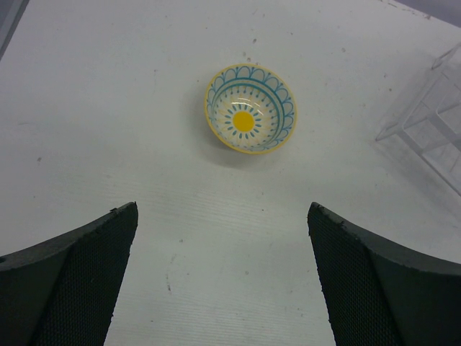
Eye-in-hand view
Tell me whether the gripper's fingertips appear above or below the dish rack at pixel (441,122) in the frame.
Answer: below
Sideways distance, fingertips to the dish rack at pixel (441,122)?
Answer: 10.8 inches right
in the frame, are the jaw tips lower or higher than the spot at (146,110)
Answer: lower
